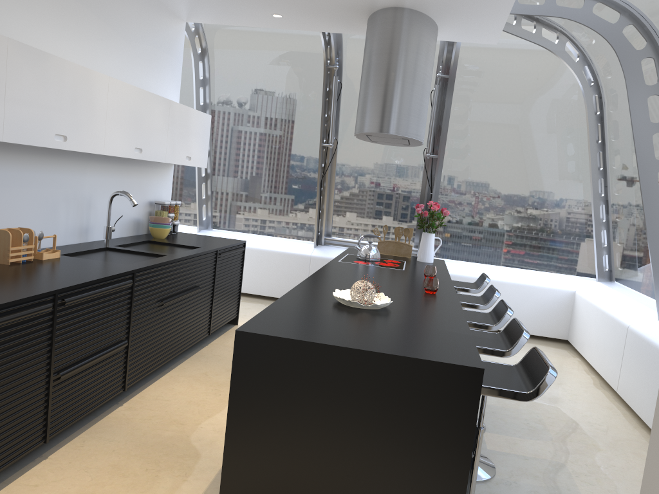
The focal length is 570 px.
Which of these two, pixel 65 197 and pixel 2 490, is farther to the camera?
pixel 65 197

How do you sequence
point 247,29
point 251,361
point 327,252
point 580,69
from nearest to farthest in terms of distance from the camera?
point 251,361
point 580,69
point 247,29
point 327,252

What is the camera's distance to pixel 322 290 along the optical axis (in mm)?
3455

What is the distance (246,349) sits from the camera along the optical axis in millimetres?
2350

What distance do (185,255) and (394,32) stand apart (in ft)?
7.66

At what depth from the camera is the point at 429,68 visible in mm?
4685

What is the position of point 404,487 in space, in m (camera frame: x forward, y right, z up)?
(2.30, 0.30, -0.97)

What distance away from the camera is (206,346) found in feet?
16.1

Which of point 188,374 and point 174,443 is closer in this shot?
point 174,443

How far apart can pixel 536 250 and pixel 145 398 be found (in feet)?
16.3

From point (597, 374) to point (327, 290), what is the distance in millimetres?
3350

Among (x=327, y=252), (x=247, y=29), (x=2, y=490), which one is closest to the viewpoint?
(x=2, y=490)

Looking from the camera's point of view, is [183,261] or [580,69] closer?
[183,261]

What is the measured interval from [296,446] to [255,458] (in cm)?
19

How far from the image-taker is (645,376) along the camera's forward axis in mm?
4202

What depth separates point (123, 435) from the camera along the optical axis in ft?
10.3

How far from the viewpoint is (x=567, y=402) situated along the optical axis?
178 inches

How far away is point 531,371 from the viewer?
2.48 metres

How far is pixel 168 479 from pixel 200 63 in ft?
17.3

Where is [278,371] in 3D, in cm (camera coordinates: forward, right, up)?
(234, -21, -51)

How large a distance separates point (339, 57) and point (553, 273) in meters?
3.63

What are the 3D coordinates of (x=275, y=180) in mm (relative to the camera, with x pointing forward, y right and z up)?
(7186, -677, 839)

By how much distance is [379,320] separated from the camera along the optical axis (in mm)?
2820
